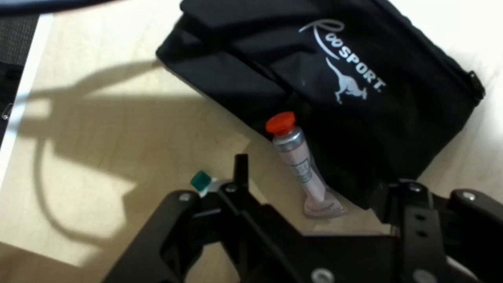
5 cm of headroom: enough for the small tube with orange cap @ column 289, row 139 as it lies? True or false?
true
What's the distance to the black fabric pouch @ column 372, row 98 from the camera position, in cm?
16.6 cm
